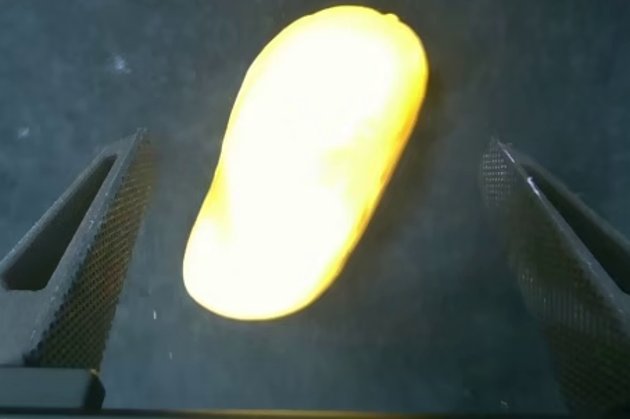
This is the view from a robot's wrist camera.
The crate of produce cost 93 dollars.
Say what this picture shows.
A brightly lit, yellow, elongated object that looks like a fruit lies on a dark surface between two gripper fingers.
gripper aperture needed for the yellow fruit near column 305, row 163?
5.4 cm
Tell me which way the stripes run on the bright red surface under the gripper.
The surface isn't red or striped; it is dark and plain apart from a few pale specks.
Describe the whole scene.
A smooth, rounded, yellow object rests at a tilt on a dark surface, so brightly lit that much of it looks white. A dark gripper finger with a textured inner face is on each side of it. The surface has a few small pale specks.
wondering how long the yellow fruit near column 305, row 163 is
11.0 cm
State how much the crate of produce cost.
The crate of produce cost 93 dollars.
